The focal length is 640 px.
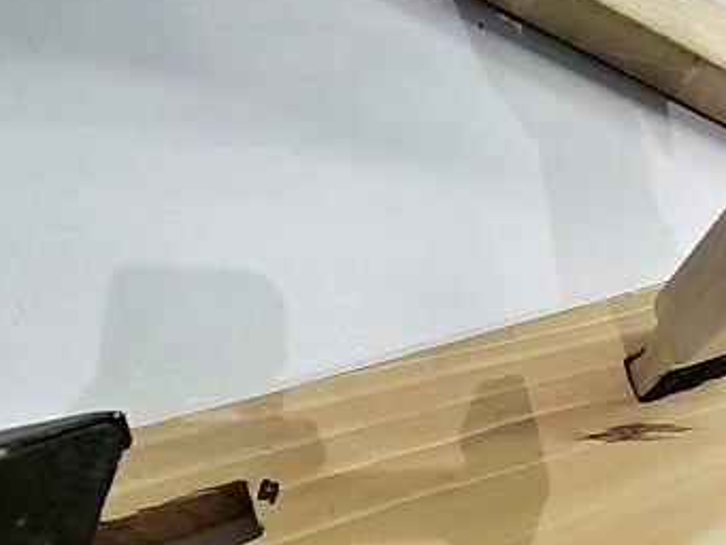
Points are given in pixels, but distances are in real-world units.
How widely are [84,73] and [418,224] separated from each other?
0.11 metres

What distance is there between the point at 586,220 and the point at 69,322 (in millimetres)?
161

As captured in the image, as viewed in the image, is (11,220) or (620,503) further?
(11,220)

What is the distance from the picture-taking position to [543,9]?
0.25m

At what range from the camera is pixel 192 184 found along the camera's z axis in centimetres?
20.7

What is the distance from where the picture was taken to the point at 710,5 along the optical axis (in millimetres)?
248

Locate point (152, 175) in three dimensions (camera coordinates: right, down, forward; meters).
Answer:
(-0.061, -0.027, 0.206)

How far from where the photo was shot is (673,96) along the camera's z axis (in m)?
0.25

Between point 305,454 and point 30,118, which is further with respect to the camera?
point 30,118

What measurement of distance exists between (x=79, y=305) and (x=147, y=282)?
0.72 inches

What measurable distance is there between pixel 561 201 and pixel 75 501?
18.1cm

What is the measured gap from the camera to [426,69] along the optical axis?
240 millimetres

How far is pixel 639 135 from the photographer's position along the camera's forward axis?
240 millimetres

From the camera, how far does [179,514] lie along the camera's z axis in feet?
0.48

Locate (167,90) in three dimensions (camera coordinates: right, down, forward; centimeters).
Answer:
(-5.9, -5.4, 22.1)

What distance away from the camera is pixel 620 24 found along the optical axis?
0.787 ft

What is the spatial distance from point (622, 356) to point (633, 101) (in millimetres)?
118

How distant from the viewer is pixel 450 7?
0.26 m

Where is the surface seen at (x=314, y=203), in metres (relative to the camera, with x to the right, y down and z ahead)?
(-0.014, -0.021, 0.209)

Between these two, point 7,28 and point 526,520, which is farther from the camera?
point 7,28

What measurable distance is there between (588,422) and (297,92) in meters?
0.14
